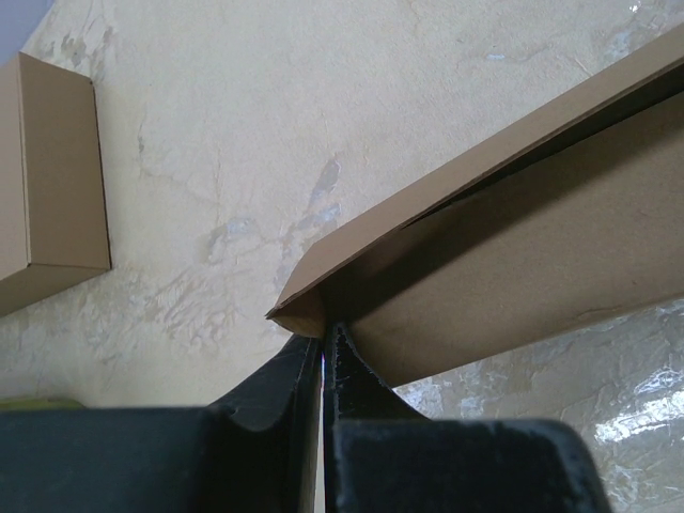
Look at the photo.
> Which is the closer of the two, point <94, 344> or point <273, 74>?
point <273, 74>
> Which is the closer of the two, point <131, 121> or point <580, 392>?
point <580, 392>
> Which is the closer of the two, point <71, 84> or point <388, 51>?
point <388, 51>
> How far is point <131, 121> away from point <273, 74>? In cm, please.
around 15 centimetres
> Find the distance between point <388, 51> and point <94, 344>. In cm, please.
around 33 centimetres
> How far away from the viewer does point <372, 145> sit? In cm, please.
around 25 centimetres
